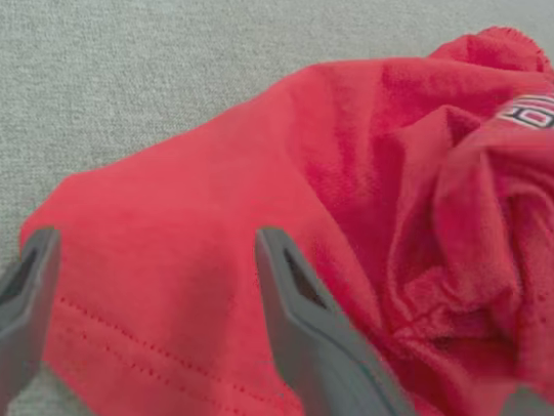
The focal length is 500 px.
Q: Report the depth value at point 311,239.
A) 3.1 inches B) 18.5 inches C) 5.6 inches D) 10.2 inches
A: C
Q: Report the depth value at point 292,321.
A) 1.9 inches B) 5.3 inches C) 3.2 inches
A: C
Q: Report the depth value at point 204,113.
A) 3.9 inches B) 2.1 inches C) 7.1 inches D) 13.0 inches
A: C
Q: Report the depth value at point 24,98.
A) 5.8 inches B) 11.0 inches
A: A
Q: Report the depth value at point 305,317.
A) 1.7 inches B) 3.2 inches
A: B
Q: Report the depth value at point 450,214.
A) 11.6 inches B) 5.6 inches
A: B
